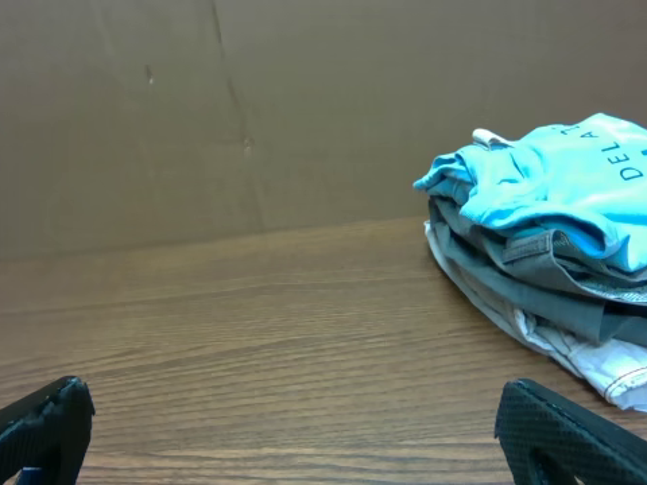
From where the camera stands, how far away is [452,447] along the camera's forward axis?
29.3 centimetres

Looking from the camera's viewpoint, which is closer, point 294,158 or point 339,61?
point 339,61

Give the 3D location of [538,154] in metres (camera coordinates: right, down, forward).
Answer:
(0.192, -0.080, 0.405)

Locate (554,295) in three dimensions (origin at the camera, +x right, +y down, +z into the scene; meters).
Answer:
(0.159, 0.037, 0.311)

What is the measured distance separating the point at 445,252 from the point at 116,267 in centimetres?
44.5

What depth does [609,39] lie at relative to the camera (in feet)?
1.734

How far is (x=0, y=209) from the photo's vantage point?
24.63 inches

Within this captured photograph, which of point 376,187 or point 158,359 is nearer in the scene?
point 158,359

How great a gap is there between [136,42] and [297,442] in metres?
0.486

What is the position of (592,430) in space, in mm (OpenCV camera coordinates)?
(42, 29, 71)

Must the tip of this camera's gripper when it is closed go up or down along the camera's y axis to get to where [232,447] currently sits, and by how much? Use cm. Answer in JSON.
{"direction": "down", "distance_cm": 11.3}

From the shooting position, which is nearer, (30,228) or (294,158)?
(294,158)

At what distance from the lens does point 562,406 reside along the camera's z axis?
7.9 cm

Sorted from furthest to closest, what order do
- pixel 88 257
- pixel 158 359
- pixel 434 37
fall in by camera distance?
pixel 88 257
pixel 434 37
pixel 158 359

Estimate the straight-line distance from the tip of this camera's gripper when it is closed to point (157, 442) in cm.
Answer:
28.1

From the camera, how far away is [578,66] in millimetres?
542

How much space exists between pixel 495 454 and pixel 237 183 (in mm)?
454

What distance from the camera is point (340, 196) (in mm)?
620

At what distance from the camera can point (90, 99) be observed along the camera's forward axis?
547 mm

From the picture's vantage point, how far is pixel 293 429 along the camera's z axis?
1.050 feet

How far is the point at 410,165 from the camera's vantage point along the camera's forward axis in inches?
23.60

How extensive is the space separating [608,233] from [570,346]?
0.294 ft

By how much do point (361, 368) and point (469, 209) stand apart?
0.157 metres

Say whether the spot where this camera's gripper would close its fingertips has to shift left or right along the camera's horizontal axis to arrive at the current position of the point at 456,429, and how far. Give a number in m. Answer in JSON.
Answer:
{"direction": "right", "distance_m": 0.097}

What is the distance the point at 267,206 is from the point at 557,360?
41.0 centimetres

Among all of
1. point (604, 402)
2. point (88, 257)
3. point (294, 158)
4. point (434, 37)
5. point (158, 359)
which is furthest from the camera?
point (88, 257)

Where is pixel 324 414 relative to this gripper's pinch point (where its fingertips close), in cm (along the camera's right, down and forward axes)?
(0.7, 9.4, 23.4)
